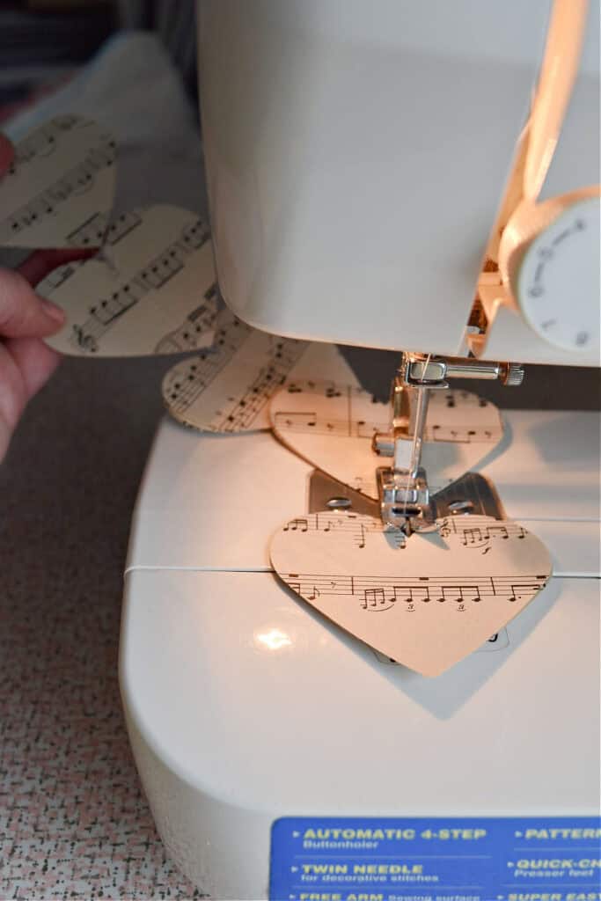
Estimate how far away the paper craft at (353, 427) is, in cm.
29.4
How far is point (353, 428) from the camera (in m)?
0.29
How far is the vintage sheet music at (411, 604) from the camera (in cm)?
24.4
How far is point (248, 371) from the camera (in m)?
0.32
